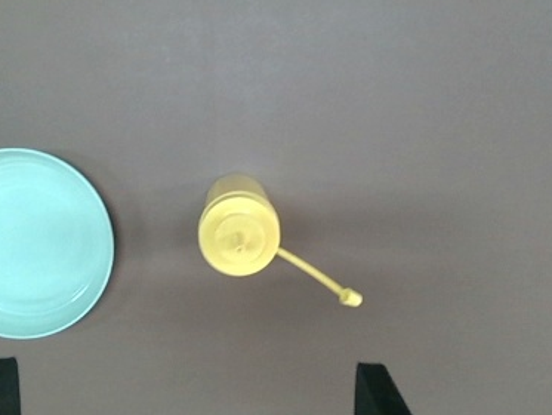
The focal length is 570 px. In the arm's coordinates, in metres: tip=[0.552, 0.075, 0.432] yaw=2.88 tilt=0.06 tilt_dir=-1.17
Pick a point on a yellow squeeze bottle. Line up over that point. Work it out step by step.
Yellow squeeze bottle: at (237, 231)
Where the gripper would land: (225, 224)
Offset right in the image ~ 0.009 m
Offset up in the image ~ -0.005 m
Image right, in the arm's axes = (cos(yaw), sin(yaw)) = (cos(2.88), sin(2.88)) = (-0.966, 0.259)
Image up, in the arm's axes = (-sin(yaw), cos(yaw)) = (-0.259, -0.966)
Move = offset right * image right + offset up * image up = 0.009 * (-0.966, 0.259) + (-0.005) * (-0.259, -0.966) = (-0.007, 0.007) m
Target = tip + move = (0.552, 0.075) + (-0.007, 0.007) = (0.545, 0.082) m
Distance to move = sqrt((-0.007)**2 + 0.007**2) = 0.010 m
Lined up before the move (within 0.02 m)? 0.010 < 0.02, so yes
